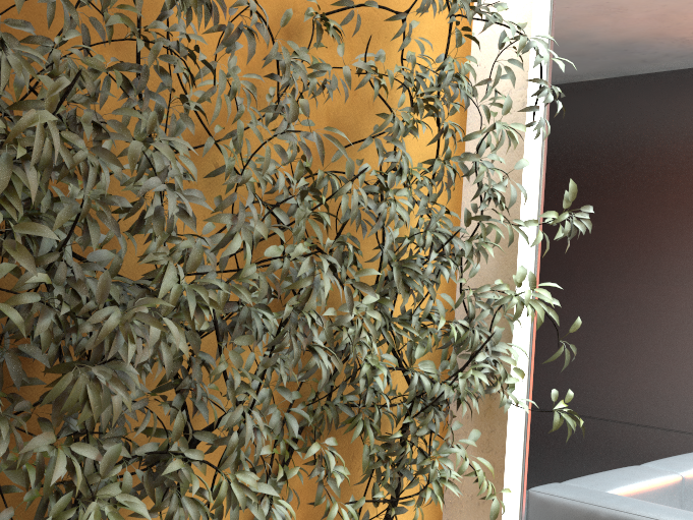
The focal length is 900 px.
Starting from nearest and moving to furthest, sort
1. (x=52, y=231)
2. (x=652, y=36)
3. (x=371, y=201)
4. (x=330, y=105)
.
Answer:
(x=52, y=231) → (x=371, y=201) → (x=330, y=105) → (x=652, y=36)

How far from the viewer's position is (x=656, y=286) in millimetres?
6153

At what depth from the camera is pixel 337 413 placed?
278cm

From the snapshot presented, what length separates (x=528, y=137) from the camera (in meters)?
3.22

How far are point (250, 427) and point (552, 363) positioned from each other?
4864mm

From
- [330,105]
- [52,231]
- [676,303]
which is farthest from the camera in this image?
[676,303]

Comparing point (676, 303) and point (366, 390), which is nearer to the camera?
point (366, 390)

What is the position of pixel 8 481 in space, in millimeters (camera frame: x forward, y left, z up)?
(2059, 787, -517)

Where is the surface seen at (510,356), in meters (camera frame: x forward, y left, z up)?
(3.19, -0.57, -0.34)

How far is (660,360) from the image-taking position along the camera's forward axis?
610 cm

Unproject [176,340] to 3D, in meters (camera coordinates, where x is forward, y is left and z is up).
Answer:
(1.74, 0.33, -0.16)

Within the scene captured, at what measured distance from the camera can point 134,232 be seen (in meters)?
2.07

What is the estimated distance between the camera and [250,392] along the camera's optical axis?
2022mm

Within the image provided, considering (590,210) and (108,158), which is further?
(590,210)

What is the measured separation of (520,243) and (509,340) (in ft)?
1.12

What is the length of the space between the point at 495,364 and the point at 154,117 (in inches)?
57.6

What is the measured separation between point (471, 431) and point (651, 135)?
3931mm

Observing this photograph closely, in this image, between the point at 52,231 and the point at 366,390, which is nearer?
the point at 52,231

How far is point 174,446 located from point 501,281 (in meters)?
1.44

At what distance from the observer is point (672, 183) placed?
613cm

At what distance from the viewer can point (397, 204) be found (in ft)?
8.92

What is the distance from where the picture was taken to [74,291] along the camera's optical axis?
1.80 meters

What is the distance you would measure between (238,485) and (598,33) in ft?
13.9
